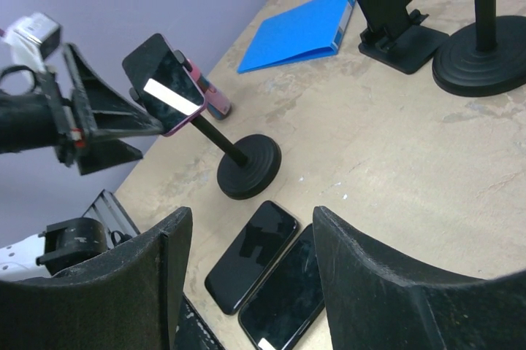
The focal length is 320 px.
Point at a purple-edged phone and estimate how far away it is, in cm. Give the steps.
Position in the image: (173, 101)
Edge pixels: (140, 100), (185, 69)
Size in the image = √((185 − 140)² + (100 − 69)²) = 55 px
Real size ≈ 6.9 cm
Depth = focal length × real size ÷ size in the image = 320 × 6.9 ÷ 55 = 40.1 cm
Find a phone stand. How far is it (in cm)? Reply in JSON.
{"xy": [494, 55], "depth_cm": 34.9}
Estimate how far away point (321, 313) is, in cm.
33.3
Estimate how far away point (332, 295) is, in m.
0.112
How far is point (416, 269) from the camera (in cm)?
7.6
